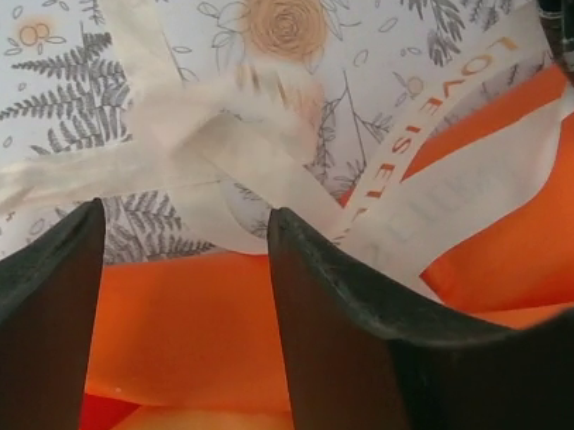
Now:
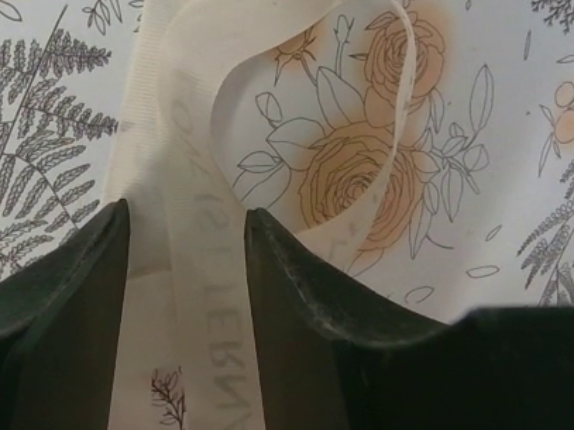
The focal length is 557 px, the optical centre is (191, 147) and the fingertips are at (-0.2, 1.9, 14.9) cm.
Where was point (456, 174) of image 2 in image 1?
out of view
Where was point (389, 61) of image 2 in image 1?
out of view
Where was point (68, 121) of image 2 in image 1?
[116, 74]
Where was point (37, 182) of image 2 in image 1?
[120, 112]
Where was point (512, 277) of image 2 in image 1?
[408, 18]
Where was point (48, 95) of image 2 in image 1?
[99, 67]
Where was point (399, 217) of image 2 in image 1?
[317, 23]
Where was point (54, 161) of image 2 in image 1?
[121, 97]
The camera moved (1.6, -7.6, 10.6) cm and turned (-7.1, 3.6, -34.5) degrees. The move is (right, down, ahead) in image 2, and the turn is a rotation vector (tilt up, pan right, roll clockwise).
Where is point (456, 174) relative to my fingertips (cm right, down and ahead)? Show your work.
In image 1: out of view, so can't triangulate
Estimated depth ≈ 17.6 cm
Right of the camera = (x - centre x) * depth / focal length = (456 - 191) * 17.6 / 557 = 8.4 cm
Down from the camera = (y - centre y) * depth / focal length = (174 - 147) * 17.6 / 557 = 0.9 cm
Offset = (right, down, depth) - fingertips = (8.4, 0.9, 17.6) - (-0.2, 1.9, 14.9) = (8.6, -1.0, 2.7) cm
Between the fingers? no
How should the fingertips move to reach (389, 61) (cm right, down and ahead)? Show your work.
In image 1: out of view, so can't triangulate
Estimated depth ≈ 16.3 cm
Right of the camera = (x - centre x) * depth / focal length = (389 - 191) * 16.3 / 557 = 5.8 cm
Down from the camera = (y - centre y) * depth / focal length = (61 - 147) * 16.3 / 557 = -2.5 cm
Offset = (right, down, depth) - fingertips = (5.8, -2.5, 16.3) - (-0.2, 1.9, 14.9) = (6.0, -4.4, 1.4) cm
Between the fingers? no
